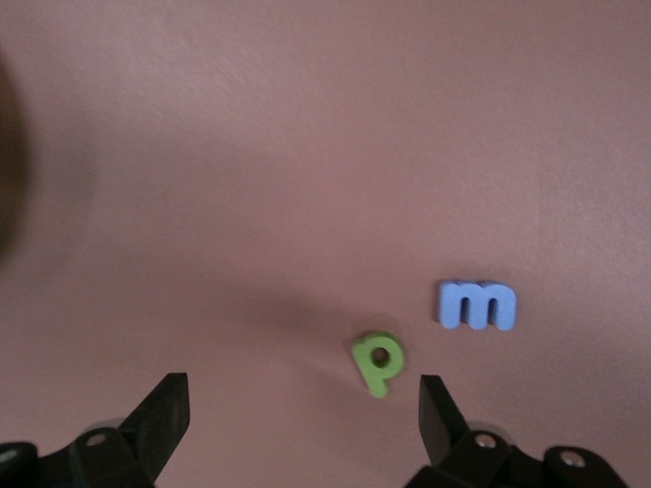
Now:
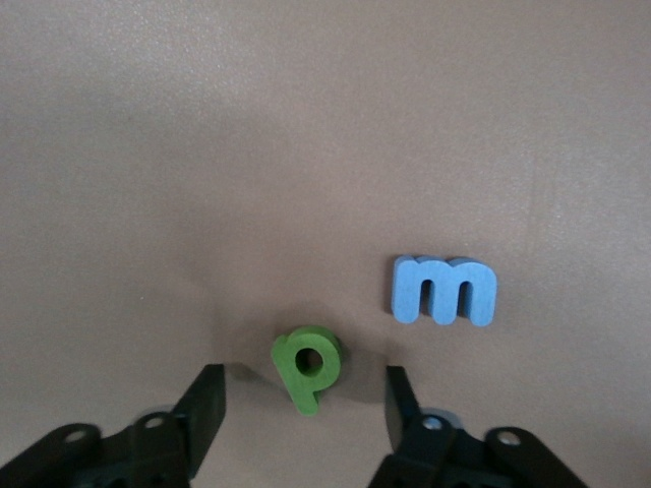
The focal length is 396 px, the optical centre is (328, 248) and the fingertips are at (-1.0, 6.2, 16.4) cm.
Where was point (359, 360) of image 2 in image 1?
[416, 356]
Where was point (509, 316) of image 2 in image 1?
[526, 323]
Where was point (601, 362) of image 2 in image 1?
[598, 357]
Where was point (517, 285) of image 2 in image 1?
[531, 300]
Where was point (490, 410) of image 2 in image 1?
[515, 394]
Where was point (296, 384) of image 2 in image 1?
[370, 374]
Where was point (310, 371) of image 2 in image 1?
[381, 364]
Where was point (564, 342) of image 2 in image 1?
[568, 342]
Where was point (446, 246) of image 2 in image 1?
[477, 272]
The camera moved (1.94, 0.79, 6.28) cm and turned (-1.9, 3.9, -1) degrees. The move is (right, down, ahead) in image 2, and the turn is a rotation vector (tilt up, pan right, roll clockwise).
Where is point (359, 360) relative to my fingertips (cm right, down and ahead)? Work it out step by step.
Same point in image 1: (416, 356)
Lens distortion: small
With the camera's turn undone = (416, 356) rotated by (1.9, -3.9, 1) degrees = (386, 342)
Shift in x = 386 - 359 = 27 px
Pixels from centre = 386 - 328 = 58 px
Depth = (focal length * move right - pixels from centre * move ahead) / shift = (396 * 1.94 - 58 * 6.28) / 27 = (768.24 - 364.24) / 27 = 404 / 27 = 15.0 cm
Right of the camera = (x - centre x) * depth / focal length = (359 - 328) * 15.0 / 396 = 1.2 cm
Down from the camera = (y - centre y) * depth / focal length = (360 - 248) * 15.0 / 396 = 4.2 cm
Offset = (right, down, depth) - fingertips = (1.2, 4.2, 15.0) - (-1.0, 6.2, 16.4) = (2.2, -2.0, -1.4) cm
Between the fingers? no
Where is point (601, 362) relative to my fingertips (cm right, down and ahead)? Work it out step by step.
Same point in image 1: (598, 357)
Lens distortion: small
With the camera's turn undone = (598, 357) rotated by (1.9, -3.9, 1) degrees = (556, 343)
Shift in x = 556 - 601 = -45 px
Pixels from centre = 556 - 328 = 228 px
Depth = (focal length * move right - pixels from centre * move ahead) / shift = (396 * 1.94 - 228 * 6.28) / (-45) = (768.24 - 1431.84) / (-45) = -663.6 / (-45) = 14.7 cm
Right of the camera ~ 10.3 cm
Down from the camera ~ 4.3 cm
Offset = (right, down, depth) - fingertips = (10.3, 4.3, 14.7) - (-1.0, 6.2, 16.4) = (11.3, -1.9, -1.7) cm
Between the fingers? no
